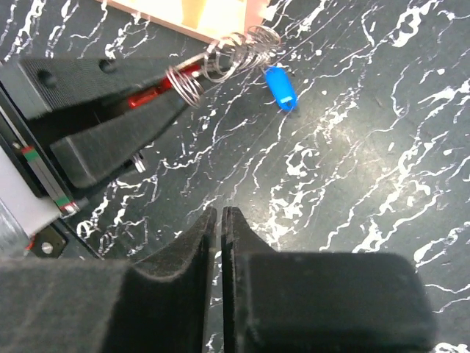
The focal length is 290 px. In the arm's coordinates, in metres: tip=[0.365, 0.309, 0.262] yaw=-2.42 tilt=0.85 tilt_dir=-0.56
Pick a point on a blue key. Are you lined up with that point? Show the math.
Blue key: at (276, 77)
Going straight down, the gripper lands at: (281, 179)
Gap right in the image: about -0.004 m
Gap up in the image: about 0.124 m
Image right, in the arm's axes = (cos(yaw), sin(yaw)) = (cos(-2.42), sin(-2.42)) = (-0.751, -0.661)
Image up, in the arm's axes = (-sin(yaw), cos(yaw)) = (0.661, -0.751)
Move = gap right * image right + gap up * image up = -0.004 * (-0.751, -0.661) + 0.124 * (0.661, -0.751) = (0.085, -0.090) m
New position = tip + move = (0.365, 0.309) + (0.085, -0.090) = (0.450, 0.219) m
Distance to move = sqrt(0.085^2 + (-0.090)^2) = 0.124 m
Lined up (within 0.02 m)? 0.124 >= 0.02, so no
